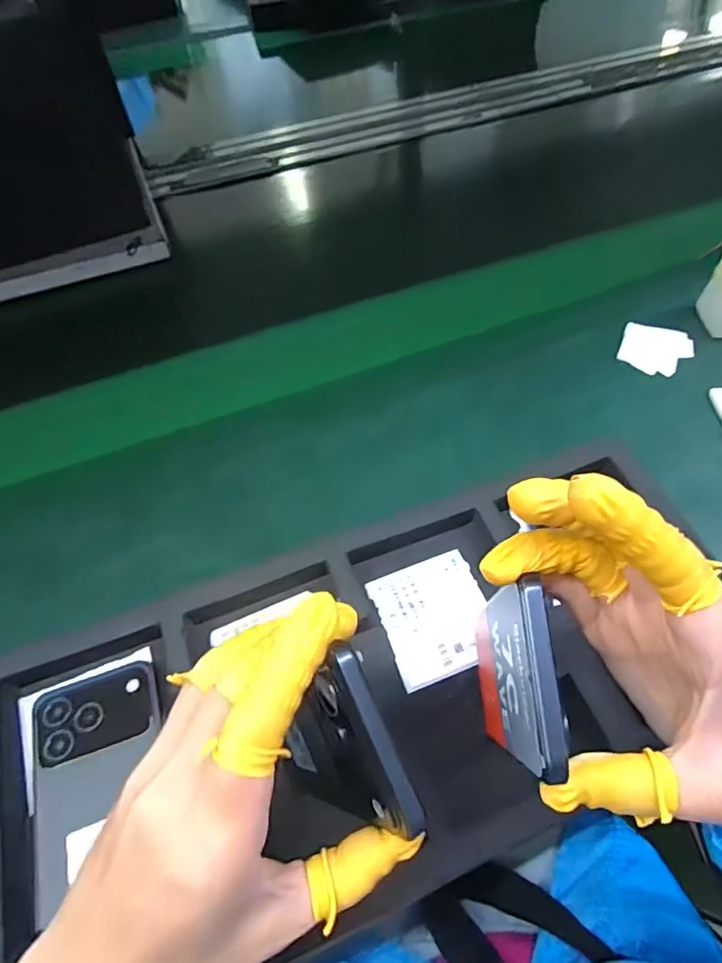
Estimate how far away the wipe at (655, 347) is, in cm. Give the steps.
Edges: (620, 343), (693, 357)
Physical size ≈ 7.2 cm
Size in pixels = √((693 - 620)² + (357 - 343)²) = 74 px
Focal length ≈ 530 px
Distance = focal length · physical size / size in pixels = 530 · 7.2 / 74 = 51.6 cm
